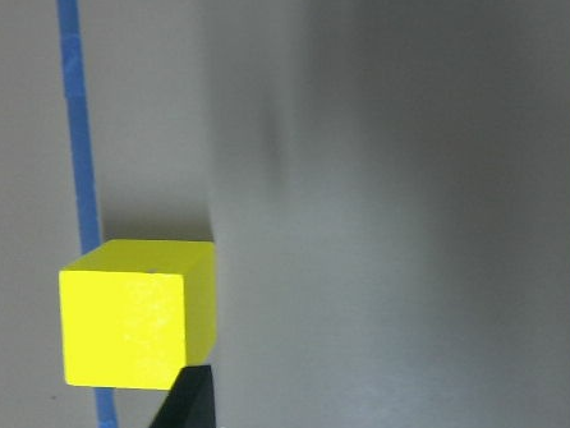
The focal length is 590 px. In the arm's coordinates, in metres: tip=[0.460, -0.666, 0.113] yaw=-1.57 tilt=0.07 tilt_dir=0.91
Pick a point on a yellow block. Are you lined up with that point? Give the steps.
Yellow block: pixel (138, 298)
Where the gripper would land: (386, 265)
Error right in the image ~ -0.100 m
Error up in the image ~ 0.000 m
Image right, in the arm's axes = (cos(yaw), sin(yaw)) = (cos(-1.57), sin(-1.57)) = (0.001, -1.000)
Image up, in the arm's axes = (-sin(yaw), cos(yaw)) = (1.000, 0.001)
Move = error right * image right + error up * image up = -0.100 * (0.001, -1.000) + 0.000 * (1.000, 0.001) = (0.000, 0.100) m
Target = tip + move = (0.460, -0.666) + (0.000, 0.100) = (0.460, -0.566) m
Distance to move = sqrt(0.000**2 + 0.100**2) = 0.100 m
Lined up (within 0.02 m)? 0.100 >= 0.02, so no
